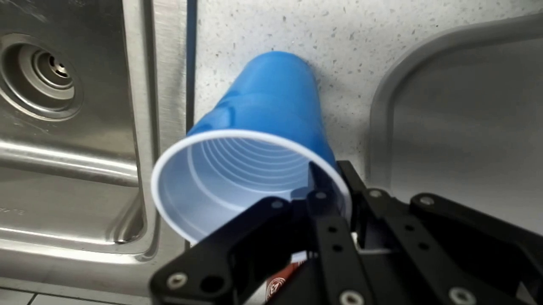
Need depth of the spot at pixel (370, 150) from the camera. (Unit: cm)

Depth: 25.3 cm.

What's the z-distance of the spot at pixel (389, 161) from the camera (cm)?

Looks like 26.6 cm.

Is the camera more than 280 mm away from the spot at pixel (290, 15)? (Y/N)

N

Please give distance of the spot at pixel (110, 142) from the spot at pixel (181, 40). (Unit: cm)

Best guess: 27.1 cm.

